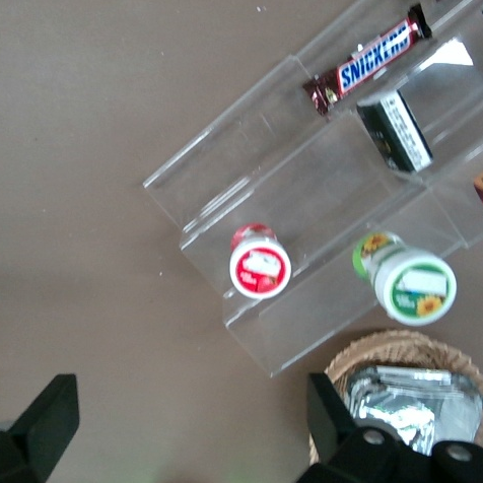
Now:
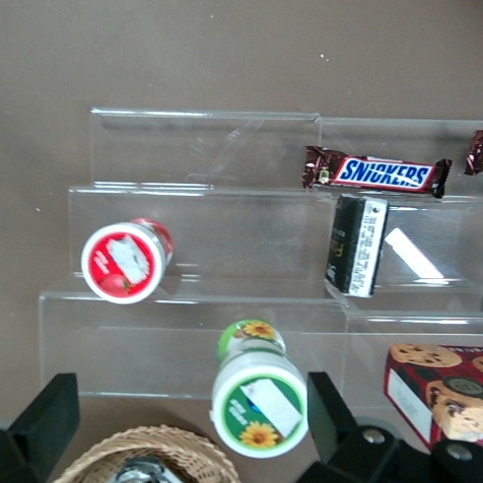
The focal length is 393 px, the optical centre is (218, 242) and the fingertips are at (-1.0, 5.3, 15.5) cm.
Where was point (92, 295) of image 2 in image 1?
[254, 301]
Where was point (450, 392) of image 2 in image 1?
out of view
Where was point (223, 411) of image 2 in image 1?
[395, 307]
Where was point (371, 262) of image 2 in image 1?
[415, 137]
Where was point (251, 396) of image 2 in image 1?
[405, 287]
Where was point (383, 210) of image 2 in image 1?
[397, 98]
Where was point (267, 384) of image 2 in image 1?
[410, 273]
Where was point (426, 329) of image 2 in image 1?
out of view
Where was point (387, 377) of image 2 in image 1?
out of view
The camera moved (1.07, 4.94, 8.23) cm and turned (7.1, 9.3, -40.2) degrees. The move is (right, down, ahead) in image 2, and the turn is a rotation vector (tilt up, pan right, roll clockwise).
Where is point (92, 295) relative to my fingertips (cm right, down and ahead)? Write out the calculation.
In image 1: (254, 301)
Lens distortion: small
Corrected for the turn = (254, 301) rotated by (-7.1, -9.3, 40.2) degrees = (130, 337)
Disparity in y = 337 - 295 = 42 px
Pixels from centre = 337 - 242 = 95 px
Depth = (focal length * move down - pixels from centre * move ahead) / disparity = (393 * 4.94 - 95 * 8.23) / 42 = (1941.42 - 781.85) / 42 = 1159.57 / 42 = 27.6 cm
Right of the camera = (x - centre x) * depth / focal length = (92 - 218) * 27.6 / 393 = -8.8 cm
Down from the camera = (y - centre y) * depth / focal length = (295 - 242) * 27.6 / 393 = 3.7 cm
Offset = (right, down, depth) - fingertips = (-8.8, 3.7, 27.6) - (-1.0, 5.3, 15.5) = (-7.8, -1.6, 12.1) cm
Would closing now pinch that exact spot? no
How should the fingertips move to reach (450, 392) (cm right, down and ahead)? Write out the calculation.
In image 1: out of view, so can't triangulate
Estimated depth ≈ 22.7 cm
Right of the camera ≈ 13.5 cm
Down from the camera ≈ 8.8 cm
Offset = (right, down, depth) - fingertips = (13.5, 8.8, 22.7) - (-1.0, 5.3, 15.5) = (14.5, 3.5, 7.2) cm
Would closing now pinch that exact spot? no
